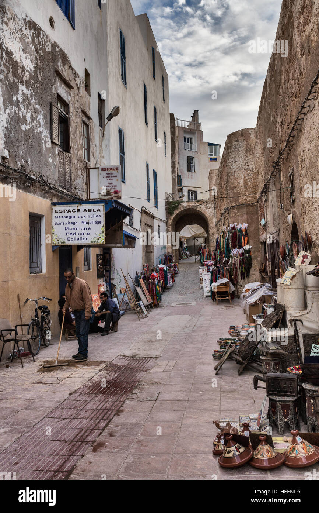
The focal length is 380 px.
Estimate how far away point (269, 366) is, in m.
4.83
